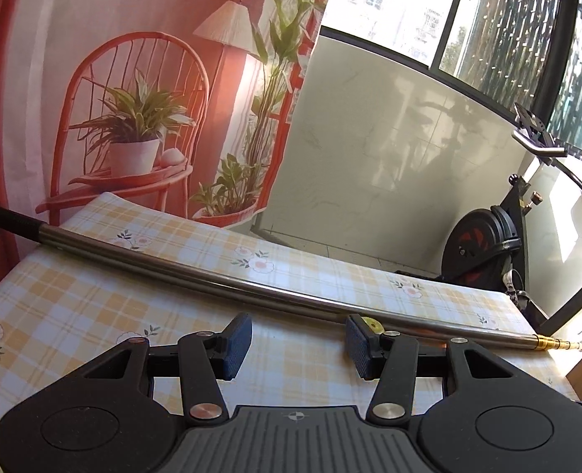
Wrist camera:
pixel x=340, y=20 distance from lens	120.1 cm
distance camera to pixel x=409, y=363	8.1 cm
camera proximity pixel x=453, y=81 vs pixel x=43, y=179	pixel x=43, y=179
